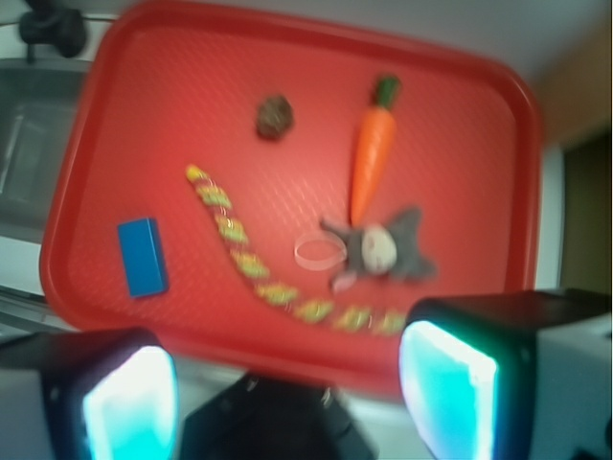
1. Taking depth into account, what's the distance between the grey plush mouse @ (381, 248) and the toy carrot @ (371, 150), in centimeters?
Measured in 3D, the distance from the grey plush mouse @ (381, 248) to the toy carrot @ (371, 150) is 8.3 centimeters.
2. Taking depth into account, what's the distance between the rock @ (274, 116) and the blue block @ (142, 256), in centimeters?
Measured in 3D, the distance from the rock @ (274, 116) to the blue block @ (142, 256) is 16.2 centimeters.
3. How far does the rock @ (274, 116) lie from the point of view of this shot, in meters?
Along the camera's viewing axis, the rock @ (274, 116) is 0.271 meters out.
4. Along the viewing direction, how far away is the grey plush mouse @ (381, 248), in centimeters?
From the lens, the grey plush mouse @ (381, 248) is about 25.7 centimeters away.
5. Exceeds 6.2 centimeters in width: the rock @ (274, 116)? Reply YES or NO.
NO.
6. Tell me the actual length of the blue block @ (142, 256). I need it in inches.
Lengthwise, the blue block @ (142, 256) comes in at around 2.5 inches.
